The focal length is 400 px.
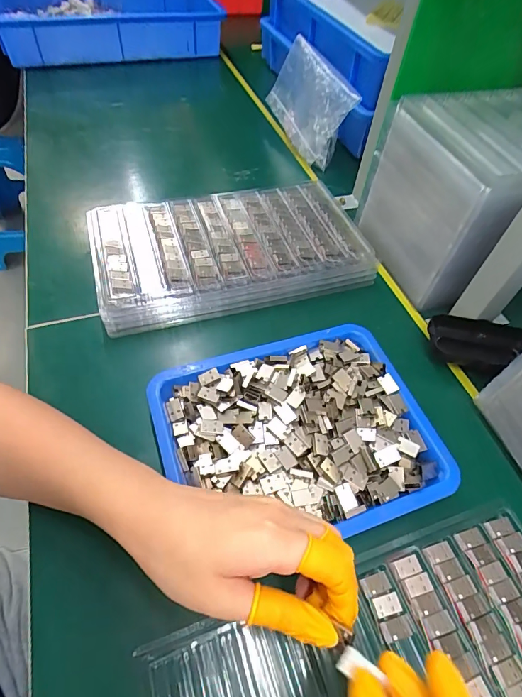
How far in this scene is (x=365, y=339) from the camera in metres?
0.39

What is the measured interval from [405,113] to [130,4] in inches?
22.46

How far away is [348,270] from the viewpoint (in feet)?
1.43

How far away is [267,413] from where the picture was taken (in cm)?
33.2

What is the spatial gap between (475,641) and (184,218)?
0.46m

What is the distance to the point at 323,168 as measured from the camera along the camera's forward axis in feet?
1.99

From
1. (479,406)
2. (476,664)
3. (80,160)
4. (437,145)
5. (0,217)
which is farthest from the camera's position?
(0,217)

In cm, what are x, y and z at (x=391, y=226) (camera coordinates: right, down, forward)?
(18.8, -17.5, 57.3)

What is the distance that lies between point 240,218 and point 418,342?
247 millimetres

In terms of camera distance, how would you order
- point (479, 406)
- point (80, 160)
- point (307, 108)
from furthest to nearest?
point (80, 160) > point (307, 108) > point (479, 406)

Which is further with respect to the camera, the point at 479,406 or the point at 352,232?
the point at 352,232

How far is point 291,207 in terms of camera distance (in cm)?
48.4

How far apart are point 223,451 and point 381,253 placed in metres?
0.42

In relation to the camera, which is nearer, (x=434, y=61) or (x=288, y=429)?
(x=288, y=429)

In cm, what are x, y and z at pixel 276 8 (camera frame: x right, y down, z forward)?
(2.8, -58.9, 69.1)

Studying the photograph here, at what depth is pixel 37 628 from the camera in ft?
0.84

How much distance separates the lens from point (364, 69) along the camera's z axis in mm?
572

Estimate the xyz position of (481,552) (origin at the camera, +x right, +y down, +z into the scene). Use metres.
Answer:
(0.163, 0.151, 0.296)

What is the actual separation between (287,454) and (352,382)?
0.287 feet

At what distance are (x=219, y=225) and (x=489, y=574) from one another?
0.41 m

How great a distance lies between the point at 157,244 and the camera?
1.403 ft

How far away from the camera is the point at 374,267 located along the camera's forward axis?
44.7 centimetres

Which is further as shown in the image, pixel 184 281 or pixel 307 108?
pixel 307 108
